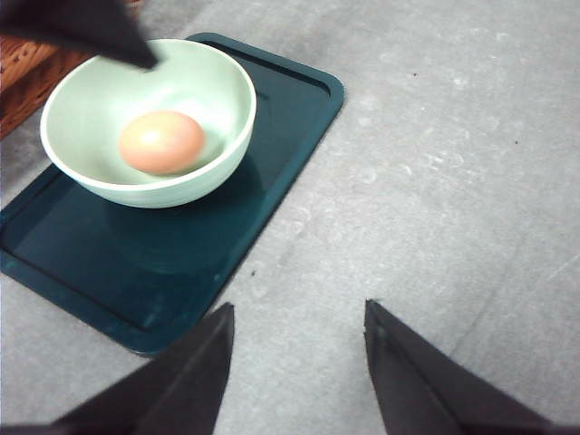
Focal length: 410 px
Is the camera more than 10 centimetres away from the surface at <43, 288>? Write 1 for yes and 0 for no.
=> 1
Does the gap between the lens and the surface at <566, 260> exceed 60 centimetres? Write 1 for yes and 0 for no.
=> 0
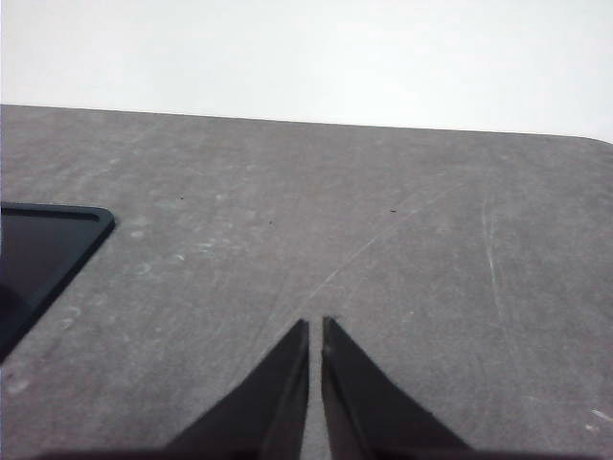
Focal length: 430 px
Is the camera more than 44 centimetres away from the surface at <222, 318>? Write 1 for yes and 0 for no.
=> 0
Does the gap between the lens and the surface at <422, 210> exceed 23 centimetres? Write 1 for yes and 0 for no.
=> 1
